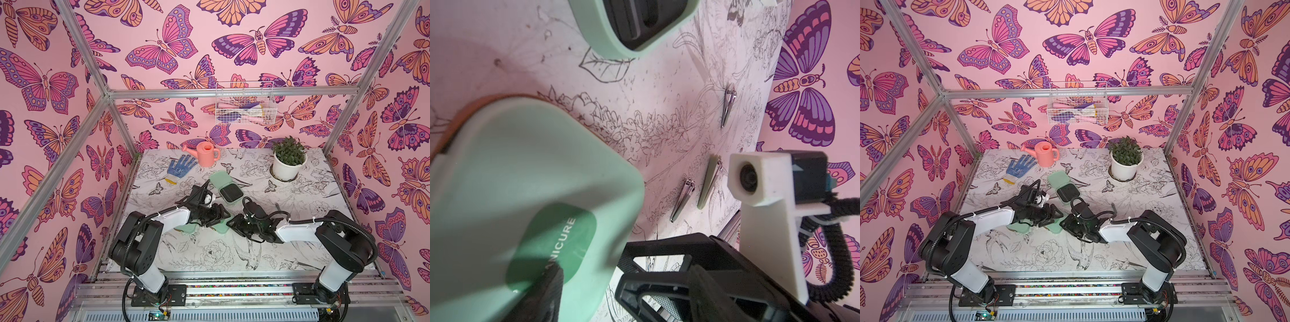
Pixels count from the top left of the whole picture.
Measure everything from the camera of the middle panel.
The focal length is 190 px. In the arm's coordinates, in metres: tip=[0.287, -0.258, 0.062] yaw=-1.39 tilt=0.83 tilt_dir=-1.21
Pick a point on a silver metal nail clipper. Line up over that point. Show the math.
Silver metal nail clipper: at (683, 200)
Going straight down, the gripper lands at: (597, 253)
Offset right in the image: about 0.148 m
Offset up in the image: about -0.034 m, after correcting for the viewing angle (in raw pixels, the point is above the landing spot)
Image right, in the arm's axes = (cos(yaw), sin(yaw)) = (cos(-1.39), sin(-1.39)) = (0.180, -0.984)
Image up, in the arm's axes = (-sin(yaw), cos(yaw)) = (0.984, 0.180)
Move = offset right * image right + offset up * image up = 0.148 * (0.180, -0.984) + (-0.034) * (0.984, 0.180) = (-0.007, -0.152) m
Target = tip + move = (0.287, -0.258) + (-0.007, -0.152) = (0.280, -0.410) m
Length of the move = sqrt((-0.007)^2 + (-0.152)^2) = 0.152 m
Already lined up (within 0.02 m)? 0.152 >= 0.02, so no
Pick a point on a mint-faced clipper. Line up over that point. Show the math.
Mint-faced clipper: at (710, 183)
Going straight down, the gripper lands at: (597, 253)
Offset right in the image: about 0.229 m
Offset up in the image: about -0.038 m, after correcting for the viewing angle (in raw pixels, the point is above the landing spot)
Image right, in the arm's axes = (cos(yaw), sin(yaw)) = (cos(-1.39), sin(-1.39)) = (0.180, -0.984)
Image up, in the arm's axes = (-sin(yaw), cos(yaw)) = (0.984, 0.180)
Move = offset right * image right + offset up * image up = 0.229 * (0.180, -0.984) + (-0.038) * (0.984, 0.180) = (0.004, -0.232) m
Target = tip + move = (0.287, -0.258) + (0.004, -0.232) = (0.291, -0.490) m
Length of the move = sqrt(0.004^2 + (-0.232)^2) = 0.232 m
Already lined up (within 0.02 m)? 0.232 >= 0.02, so no
